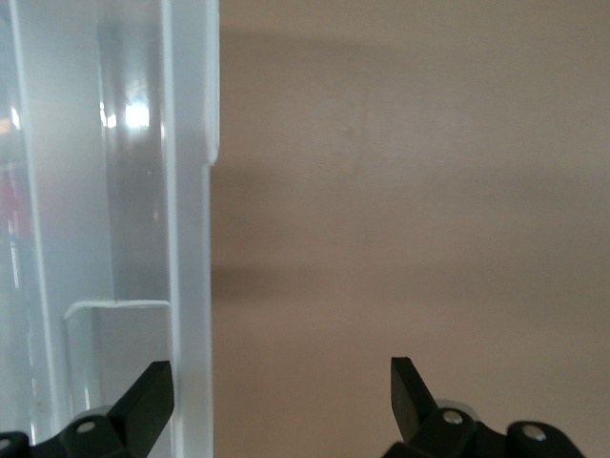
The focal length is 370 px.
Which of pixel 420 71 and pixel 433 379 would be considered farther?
pixel 433 379

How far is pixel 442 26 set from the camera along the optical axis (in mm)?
282

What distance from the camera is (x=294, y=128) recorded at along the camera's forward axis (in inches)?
11.25

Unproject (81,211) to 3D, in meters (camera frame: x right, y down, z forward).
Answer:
(-0.143, -0.012, 0.231)

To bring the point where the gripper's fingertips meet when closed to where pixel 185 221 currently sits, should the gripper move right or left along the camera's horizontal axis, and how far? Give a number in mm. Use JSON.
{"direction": "left", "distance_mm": 40}

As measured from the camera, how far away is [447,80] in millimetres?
291

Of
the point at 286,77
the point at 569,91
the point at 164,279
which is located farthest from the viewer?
the point at 569,91

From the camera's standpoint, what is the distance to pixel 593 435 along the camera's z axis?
1.255 feet

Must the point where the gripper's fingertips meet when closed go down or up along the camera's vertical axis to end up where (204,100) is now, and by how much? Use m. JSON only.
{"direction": "up", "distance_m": 0.112}

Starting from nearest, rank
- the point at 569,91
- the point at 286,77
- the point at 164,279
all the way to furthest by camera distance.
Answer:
the point at 164,279
the point at 286,77
the point at 569,91

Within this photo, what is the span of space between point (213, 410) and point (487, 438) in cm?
28.2

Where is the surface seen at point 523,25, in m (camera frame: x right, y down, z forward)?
(0.172, -0.163, 0.290)

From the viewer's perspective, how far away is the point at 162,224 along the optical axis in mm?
242

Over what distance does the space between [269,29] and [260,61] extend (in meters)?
0.023

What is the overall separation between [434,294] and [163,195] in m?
0.239

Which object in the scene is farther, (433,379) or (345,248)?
(433,379)

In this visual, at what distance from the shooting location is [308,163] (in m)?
0.293

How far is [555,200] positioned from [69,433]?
371 mm

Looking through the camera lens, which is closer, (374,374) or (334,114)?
(334,114)

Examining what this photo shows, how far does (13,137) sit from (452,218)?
0.326 m

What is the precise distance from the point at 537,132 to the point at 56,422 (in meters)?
0.408

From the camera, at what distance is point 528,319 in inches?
13.61

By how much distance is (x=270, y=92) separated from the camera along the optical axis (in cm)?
27.8

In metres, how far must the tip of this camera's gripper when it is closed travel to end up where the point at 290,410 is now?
0.202

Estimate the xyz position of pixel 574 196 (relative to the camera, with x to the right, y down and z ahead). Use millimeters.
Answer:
(238, -31, 325)

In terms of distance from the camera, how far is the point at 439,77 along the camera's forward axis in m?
0.290

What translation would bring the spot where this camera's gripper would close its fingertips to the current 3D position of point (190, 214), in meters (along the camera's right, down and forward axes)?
(-0.038, -0.067, -0.010)
